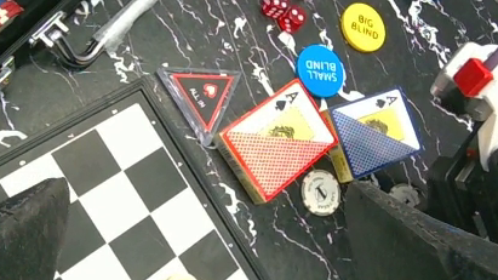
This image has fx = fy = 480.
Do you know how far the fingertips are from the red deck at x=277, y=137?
241mm
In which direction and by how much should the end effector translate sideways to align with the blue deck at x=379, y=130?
152mm right
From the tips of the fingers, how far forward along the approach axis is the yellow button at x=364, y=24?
302mm
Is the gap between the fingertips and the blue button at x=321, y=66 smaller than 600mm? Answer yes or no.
yes
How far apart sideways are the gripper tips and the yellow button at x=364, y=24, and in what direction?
150mm right
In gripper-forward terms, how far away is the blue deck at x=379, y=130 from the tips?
196mm
